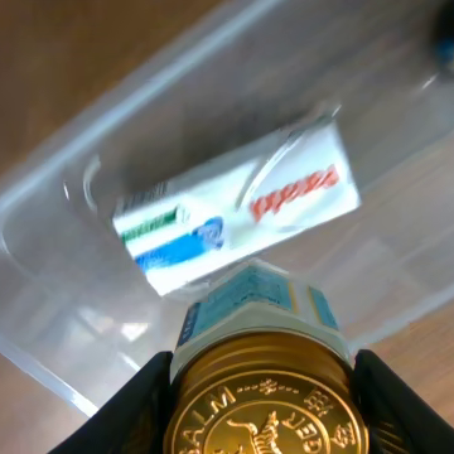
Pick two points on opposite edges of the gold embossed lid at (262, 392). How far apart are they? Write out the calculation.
Physical size ~ 3.1 cm
Opposite edges: (179, 392), (348, 392)
Size in pixels = 348 - 179 = 169 px
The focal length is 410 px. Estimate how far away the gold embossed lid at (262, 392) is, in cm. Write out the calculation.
Distance = focal length * physical size / size in pixels = 410 * 3.1 / 169 = 7.5 cm
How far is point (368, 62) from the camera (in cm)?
21.9
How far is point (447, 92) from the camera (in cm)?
23.0
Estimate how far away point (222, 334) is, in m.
0.084
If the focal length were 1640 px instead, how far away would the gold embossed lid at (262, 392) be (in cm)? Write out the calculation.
Distance = focal length * physical size / size in pixels = 1640 * 3.1 / 169 = 30.1 cm
